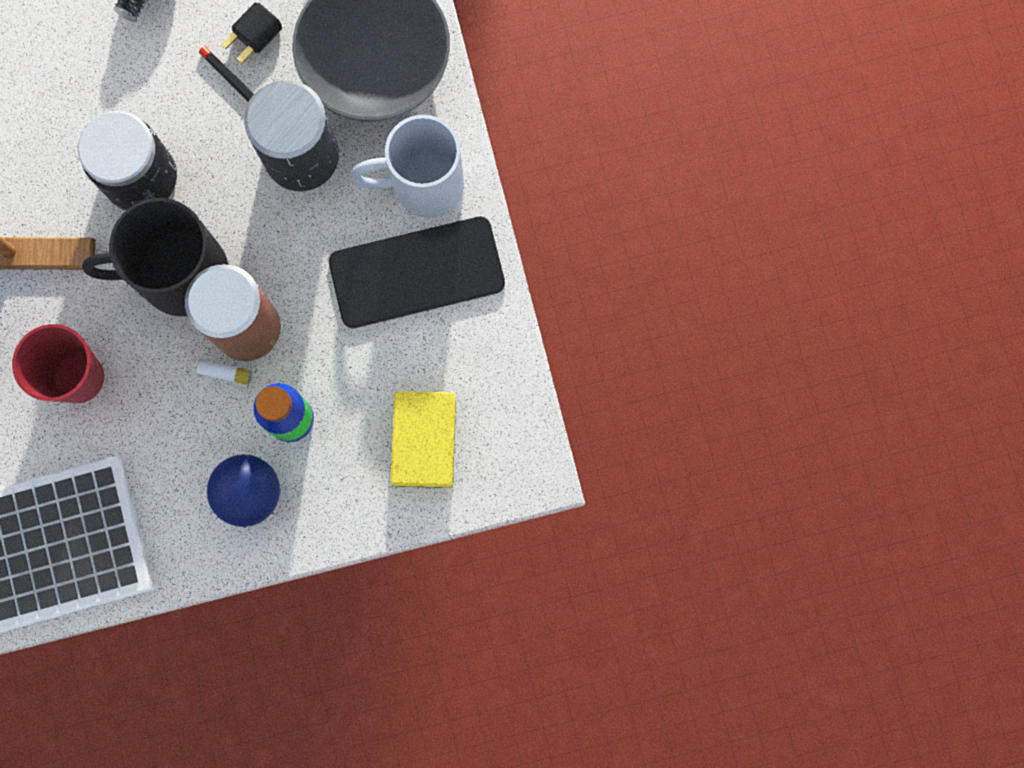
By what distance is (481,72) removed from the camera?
2423 millimetres

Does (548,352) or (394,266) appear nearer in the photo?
(394,266)

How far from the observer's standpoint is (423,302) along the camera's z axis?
139.2cm

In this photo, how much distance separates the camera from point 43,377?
1.363m

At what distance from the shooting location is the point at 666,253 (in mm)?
2370

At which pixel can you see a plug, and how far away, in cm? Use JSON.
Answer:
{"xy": [254, 30], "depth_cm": 142.2}

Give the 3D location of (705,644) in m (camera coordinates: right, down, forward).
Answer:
(0.301, 0.405, 2.266)

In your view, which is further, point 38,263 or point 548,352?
point 548,352

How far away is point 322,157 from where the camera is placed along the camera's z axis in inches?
53.44

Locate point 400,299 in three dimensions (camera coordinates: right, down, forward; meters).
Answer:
(-0.107, -0.081, 1.393)

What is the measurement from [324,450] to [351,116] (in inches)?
12.46

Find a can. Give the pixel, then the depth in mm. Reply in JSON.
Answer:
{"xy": [233, 312], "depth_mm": 1275}

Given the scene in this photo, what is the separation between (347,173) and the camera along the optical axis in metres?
1.422

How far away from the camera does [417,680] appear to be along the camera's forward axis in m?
2.260

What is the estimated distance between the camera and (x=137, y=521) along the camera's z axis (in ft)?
4.473

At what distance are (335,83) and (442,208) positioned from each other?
0.169 meters

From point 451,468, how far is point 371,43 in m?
0.432

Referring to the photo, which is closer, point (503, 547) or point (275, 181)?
point (275, 181)

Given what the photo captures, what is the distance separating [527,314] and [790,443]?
3.369 ft
